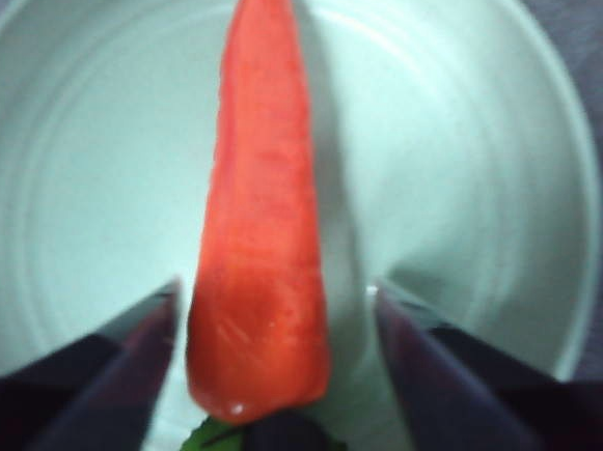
Alignment to the plate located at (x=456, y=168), two components please: lateral and vertical. Use a full sentence. -> The sideways and vertical offset from the gripper's axis to the plate is 2.2 inches right and 1.1 inches up.
